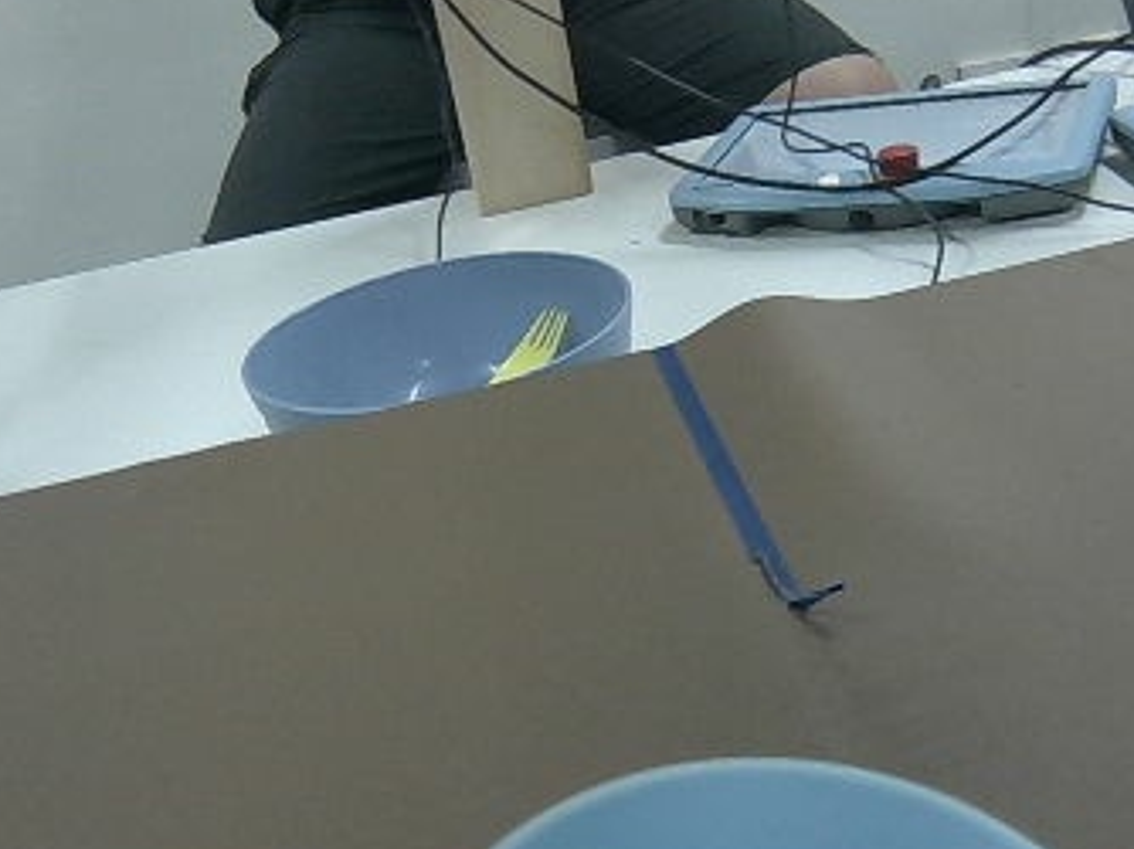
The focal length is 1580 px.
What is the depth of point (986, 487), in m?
0.545
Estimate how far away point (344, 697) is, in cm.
49.9
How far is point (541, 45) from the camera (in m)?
1.214
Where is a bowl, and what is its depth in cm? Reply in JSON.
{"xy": [429, 331], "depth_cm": 86.2}
